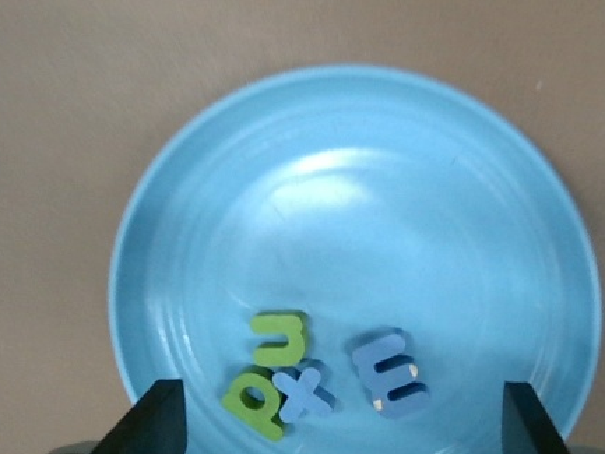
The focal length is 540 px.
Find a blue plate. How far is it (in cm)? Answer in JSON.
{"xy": [347, 203], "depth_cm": 23.0}
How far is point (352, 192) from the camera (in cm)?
22.9
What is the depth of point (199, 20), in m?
0.232
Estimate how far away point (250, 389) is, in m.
0.242
